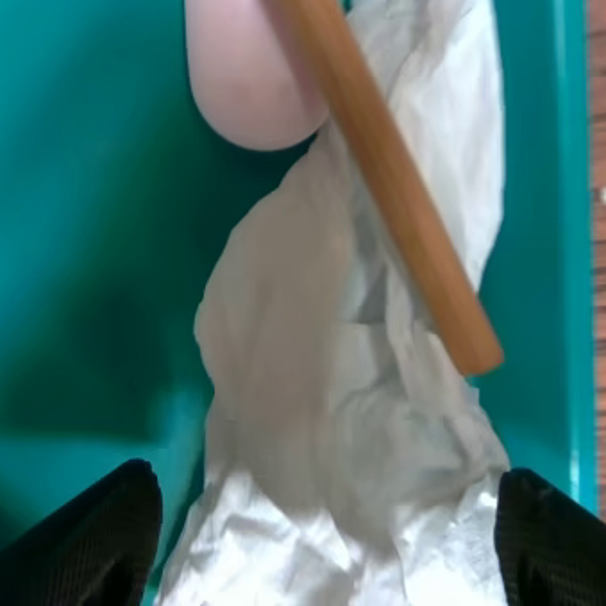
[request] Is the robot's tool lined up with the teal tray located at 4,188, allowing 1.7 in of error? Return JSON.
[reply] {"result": false}
